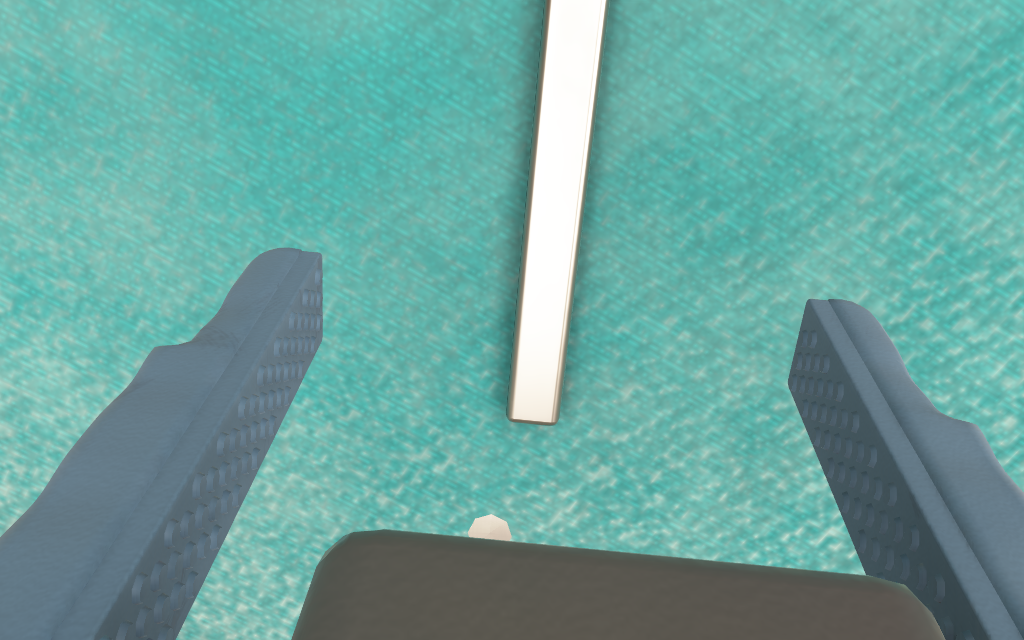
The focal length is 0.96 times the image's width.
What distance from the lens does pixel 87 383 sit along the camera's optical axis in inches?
13.32

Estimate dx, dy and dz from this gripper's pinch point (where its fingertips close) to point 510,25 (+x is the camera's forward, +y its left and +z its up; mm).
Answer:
(109, 9, 83)

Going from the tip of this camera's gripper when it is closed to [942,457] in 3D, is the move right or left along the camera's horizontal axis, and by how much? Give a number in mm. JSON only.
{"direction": "right", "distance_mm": 45}

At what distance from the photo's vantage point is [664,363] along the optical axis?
32.3 centimetres

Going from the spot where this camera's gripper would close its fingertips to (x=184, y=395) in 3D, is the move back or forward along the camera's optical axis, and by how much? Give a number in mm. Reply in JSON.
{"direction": "back", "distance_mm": 49}

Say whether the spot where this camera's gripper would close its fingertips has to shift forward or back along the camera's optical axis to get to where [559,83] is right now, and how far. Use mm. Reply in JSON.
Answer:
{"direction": "forward", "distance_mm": 108}

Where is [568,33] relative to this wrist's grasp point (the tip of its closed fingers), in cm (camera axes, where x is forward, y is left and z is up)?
(10.2, -0.7, 7.9)

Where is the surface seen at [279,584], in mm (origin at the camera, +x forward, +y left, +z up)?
(374, 88, -101)

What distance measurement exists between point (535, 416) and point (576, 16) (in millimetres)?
128

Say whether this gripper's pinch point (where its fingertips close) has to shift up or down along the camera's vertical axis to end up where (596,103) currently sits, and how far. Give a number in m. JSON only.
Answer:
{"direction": "up", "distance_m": 0.061}

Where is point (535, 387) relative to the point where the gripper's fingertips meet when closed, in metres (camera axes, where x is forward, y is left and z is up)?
(0.152, 0.000, -0.022)

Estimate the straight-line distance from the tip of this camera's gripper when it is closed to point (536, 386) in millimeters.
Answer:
153

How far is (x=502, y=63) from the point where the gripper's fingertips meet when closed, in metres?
0.136

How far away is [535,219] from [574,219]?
1.2 cm

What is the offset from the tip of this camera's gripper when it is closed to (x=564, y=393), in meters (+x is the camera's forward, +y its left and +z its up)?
(0.161, -0.010, -0.025)

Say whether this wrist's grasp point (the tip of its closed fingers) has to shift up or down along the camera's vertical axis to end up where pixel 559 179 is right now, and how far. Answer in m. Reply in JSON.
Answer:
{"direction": "up", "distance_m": 0.041}

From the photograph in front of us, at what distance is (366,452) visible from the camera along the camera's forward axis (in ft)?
1.131

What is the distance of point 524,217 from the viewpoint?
297 mm

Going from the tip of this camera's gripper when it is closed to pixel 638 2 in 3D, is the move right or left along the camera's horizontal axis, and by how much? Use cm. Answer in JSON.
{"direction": "right", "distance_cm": 2.7}
